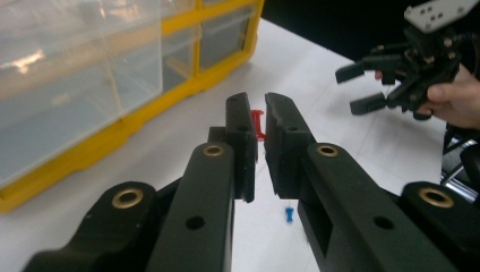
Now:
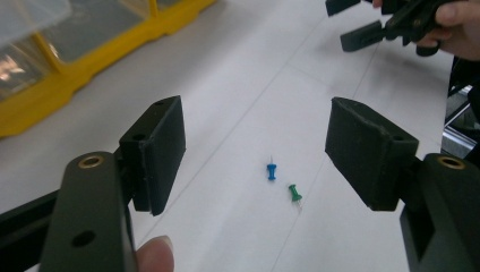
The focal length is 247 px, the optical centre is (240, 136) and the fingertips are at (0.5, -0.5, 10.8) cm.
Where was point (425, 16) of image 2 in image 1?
[419, 93]
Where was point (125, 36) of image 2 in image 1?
[171, 93]
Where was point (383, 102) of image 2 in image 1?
[386, 159]
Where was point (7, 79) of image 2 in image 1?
[84, 124]
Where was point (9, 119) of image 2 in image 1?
[82, 156]
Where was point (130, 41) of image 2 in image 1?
[175, 96]
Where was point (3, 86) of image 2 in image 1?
[80, 130]
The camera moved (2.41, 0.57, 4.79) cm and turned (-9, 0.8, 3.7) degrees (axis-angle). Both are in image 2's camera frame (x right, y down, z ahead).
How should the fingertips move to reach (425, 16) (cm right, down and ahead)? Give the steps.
Match in image 1: (419, 93)
Lens distortion: small
With the camera's turn undone = (419, 93) rotated by (9, -0.8, -3.7) degrees = (417, 40)
Disparity in y = 40 - 16 = 24 px
Pixels from centre = 40 - 136 = -96 px
Depth = (focal length × move down - pixels from centre × move ahead) / disparity = (247 × 0.57 - (-96) × 4.79) / 24 = (140.79 - (-459.84)) / 24 = 600.63 / 24 = 25.0 cm
Right of the camera ≈ 19.0 cm
Down from the camera ≈ -12.3 cm
From the fingertips = (right, down, depth) - fingertips = (19.0, -12.3, 25.0) - (0.5, -0.5, 10.8) = (18.5, -11.8, 14.2) cm
If I closed now, would that point be between the fingertips? no
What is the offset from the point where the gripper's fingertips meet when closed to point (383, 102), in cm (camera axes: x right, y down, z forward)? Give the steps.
Match in image 1: (386, 159)
Lens distortion: small
With the camera's turn undone = (386, 159) rotated by (9, -0.8, -3.7) degrees = (381, 111)
Disparity in y = 111 - 102 = 9 px, too small to triangulate
Estimated depth ≈ 30.4 cm
Right of the camera ≈ 17.8 cm
Down from the camera ≈ -4.2 cm
From the fingertips = (right, down, depth) - fingertips = (17.8, -4.2, 30.4) - (0.5, -0.5, 10.8) = (17.3, -3.7, 19.6) cm
If I closed now, would that point be between the fingertips? no
